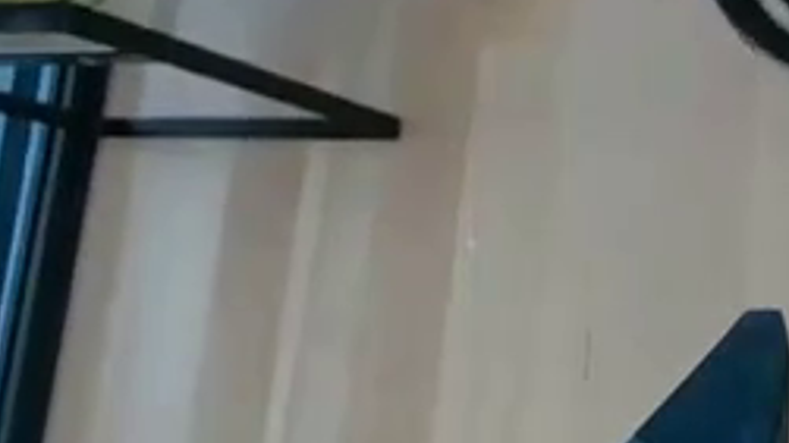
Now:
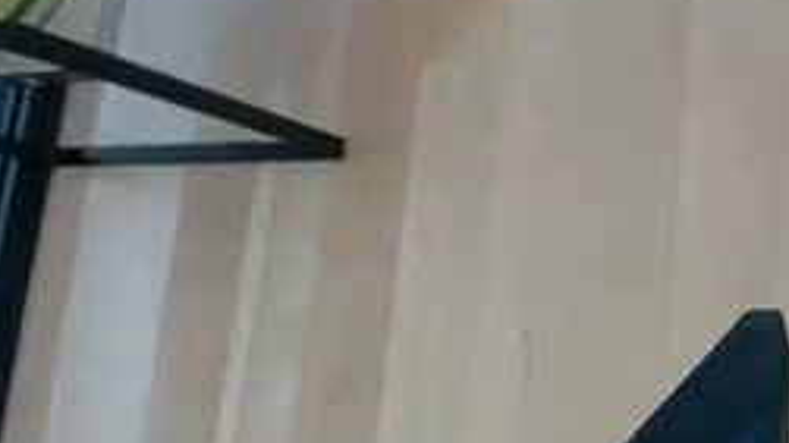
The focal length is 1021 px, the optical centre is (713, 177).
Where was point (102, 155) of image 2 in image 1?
[149, 127]
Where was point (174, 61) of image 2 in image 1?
[224, 38]
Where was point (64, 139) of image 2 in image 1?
[110, 110]
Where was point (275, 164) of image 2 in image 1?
[327, 143]
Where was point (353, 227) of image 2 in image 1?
[407, 212]
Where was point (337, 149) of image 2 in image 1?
[392, 129]
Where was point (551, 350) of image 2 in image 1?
[613, 346]
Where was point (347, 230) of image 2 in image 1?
[401, 215]
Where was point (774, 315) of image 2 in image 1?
on the gripper
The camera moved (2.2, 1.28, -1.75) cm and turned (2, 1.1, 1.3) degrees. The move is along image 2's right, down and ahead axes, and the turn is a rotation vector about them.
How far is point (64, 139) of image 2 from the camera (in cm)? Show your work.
Same point in image 1: (110, 110)
Lens distortion: too large to triangulate
Estimated depth ≈ 57.6 cm
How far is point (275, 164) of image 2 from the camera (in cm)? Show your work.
Same point in image 1: (327, 143)
Lens distortion: small
Without the rotation = (327, 143) rotated by (-2, -1.1, -1.3) degrees = (304, 188)
Shift in x = 304 - 275 = 29 px
Pixels from centre = 304 - 713 = -409 px
Depth = (focal length · move right - pixels from centre · move ahead) / shift = (1021 · 2.2 - (-409) · (-1.75)) / 29 = (2246.2 - 715.75) / 29 = 1530.45 / 29 = 52.8 cm
